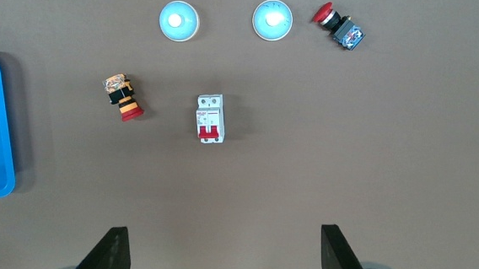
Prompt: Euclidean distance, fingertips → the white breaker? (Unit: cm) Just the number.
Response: 35.0

